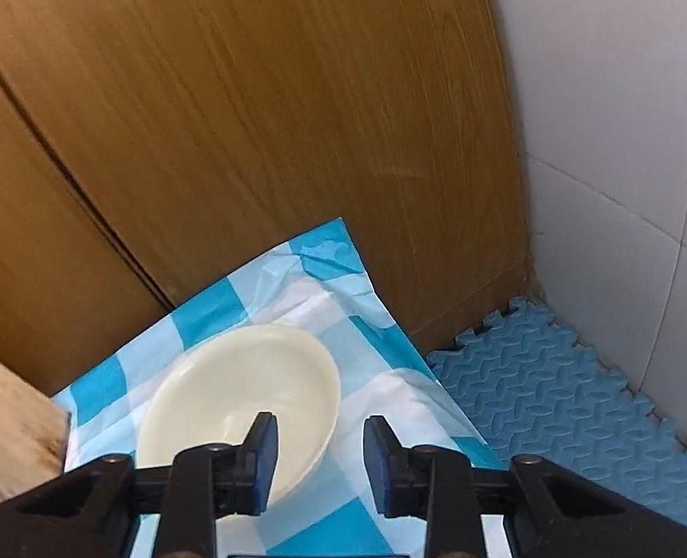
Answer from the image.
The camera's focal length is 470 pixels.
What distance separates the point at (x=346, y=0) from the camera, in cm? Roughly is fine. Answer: About 30 cm.
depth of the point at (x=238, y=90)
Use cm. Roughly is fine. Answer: About 30 cm.
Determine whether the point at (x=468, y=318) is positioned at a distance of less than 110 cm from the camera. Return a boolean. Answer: True
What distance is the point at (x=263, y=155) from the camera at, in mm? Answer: About 338 mm.
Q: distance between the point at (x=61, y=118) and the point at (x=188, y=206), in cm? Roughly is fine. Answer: About 12 cm.
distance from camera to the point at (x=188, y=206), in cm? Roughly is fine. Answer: About 33 cm.
